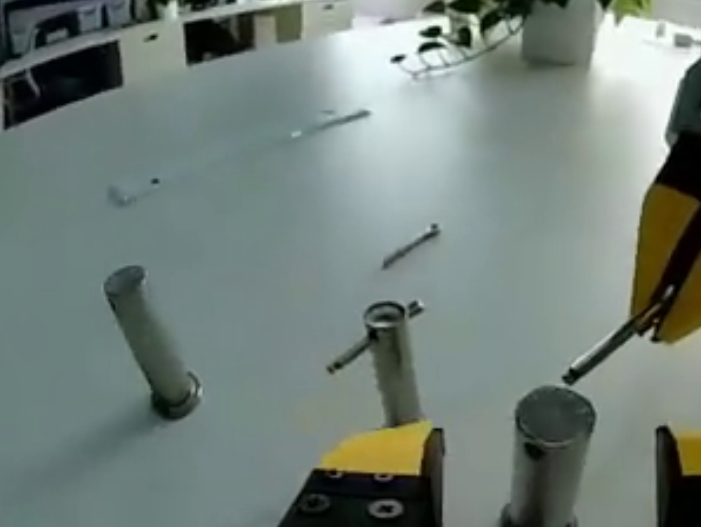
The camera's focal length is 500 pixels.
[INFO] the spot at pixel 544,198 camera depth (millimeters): 335
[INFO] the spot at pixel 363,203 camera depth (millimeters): 357
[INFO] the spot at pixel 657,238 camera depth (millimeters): 134
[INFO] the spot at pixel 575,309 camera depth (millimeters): 232
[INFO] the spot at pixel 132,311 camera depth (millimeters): 182
